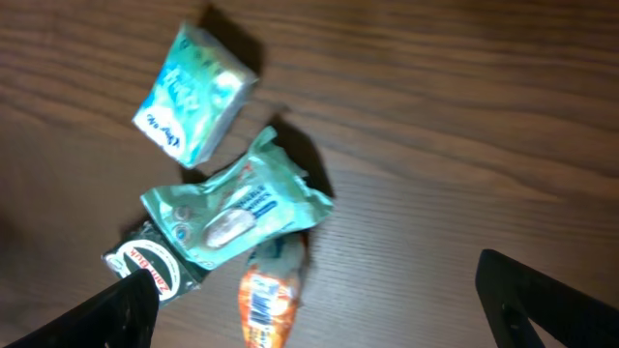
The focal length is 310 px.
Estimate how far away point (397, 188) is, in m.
0.213
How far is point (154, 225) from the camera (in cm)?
23.1
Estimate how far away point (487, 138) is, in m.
0.193
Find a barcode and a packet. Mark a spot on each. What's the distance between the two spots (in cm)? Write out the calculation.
Barcode: pixel (265, 286), depth ≈ 19.1 cm
Packet: pixel (191, 104), depth ≈ 18.4 cm
Offset in the image plane ≈ 11.7 cm
Depth offset = 19.1 - 18.4 = 0.7 cm
Total distance = √(offset in the image plane² + depth offset²) = √(11.7² + 0.7²) = 11.7 cm
